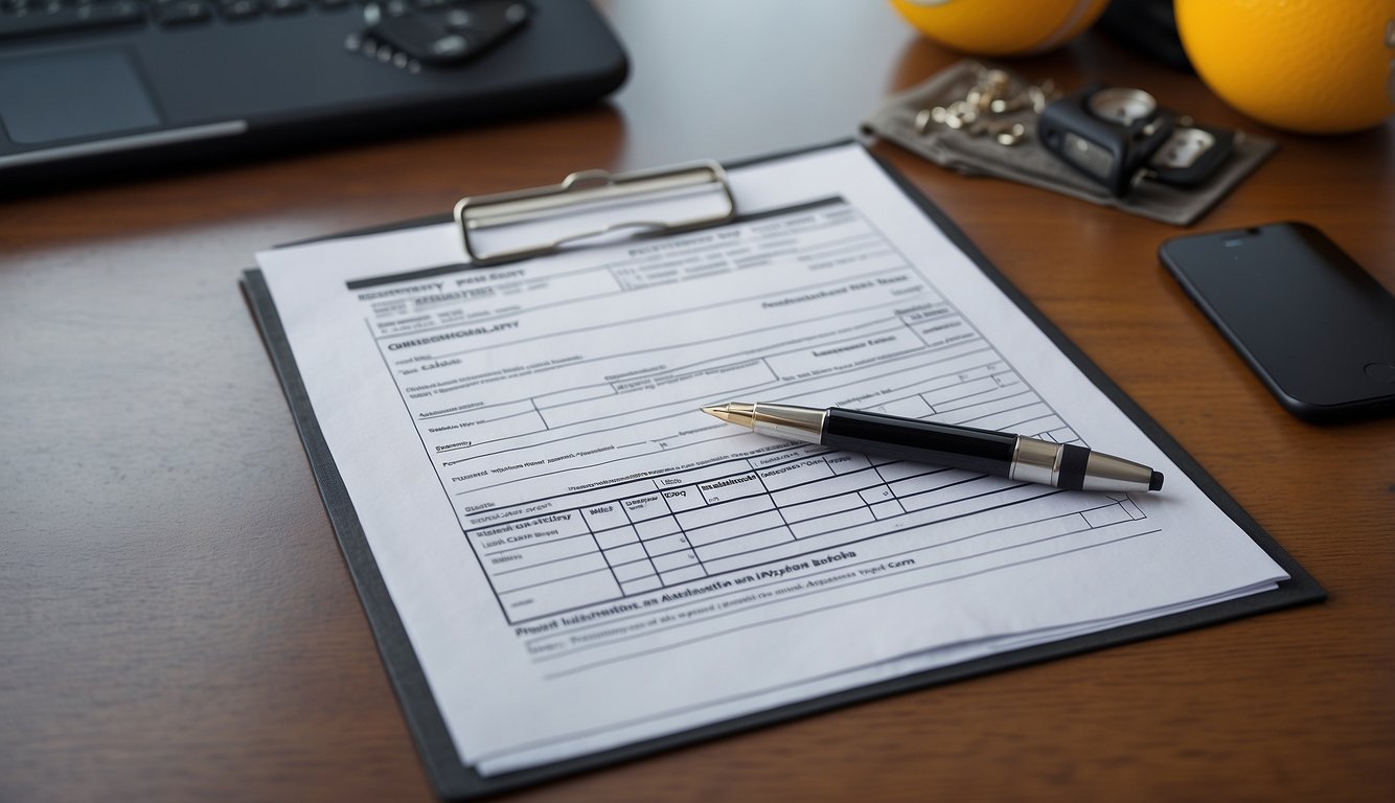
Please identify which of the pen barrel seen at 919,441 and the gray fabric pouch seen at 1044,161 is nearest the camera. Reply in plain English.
Of the gray fabric pouch seen at 1044,161 and the pen barrel seen at 919,441, the one nearer the lens is the pen barrel.
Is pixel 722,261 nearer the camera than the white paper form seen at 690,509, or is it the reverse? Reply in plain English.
Of pixel 722,261 and the white paper form seen at 690,509, the shallower in depth is the white paper form seen at 690,509.
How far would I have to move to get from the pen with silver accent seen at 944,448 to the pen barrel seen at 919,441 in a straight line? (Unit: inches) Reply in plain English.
The actual distance between the pen with silver accent seen at 944,448 and the pen barrel seen at 919,441 is close to 0.3 inches.
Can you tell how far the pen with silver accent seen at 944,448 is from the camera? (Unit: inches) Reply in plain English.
The pen with silver accent seen at 944,448 is at a depth of 18.5 inches.
